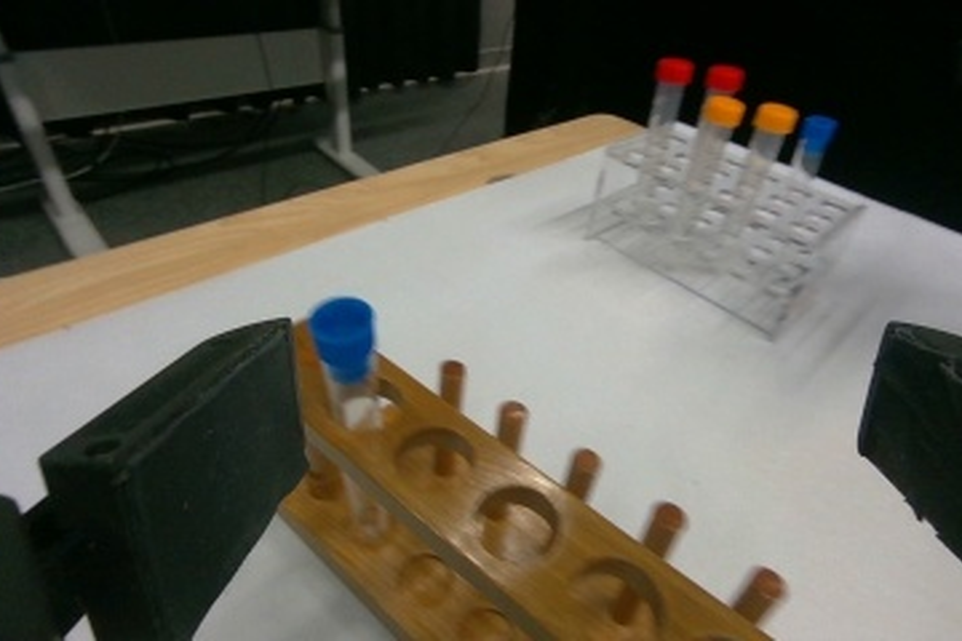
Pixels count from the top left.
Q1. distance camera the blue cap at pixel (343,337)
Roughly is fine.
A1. 0.14 m, roughly.

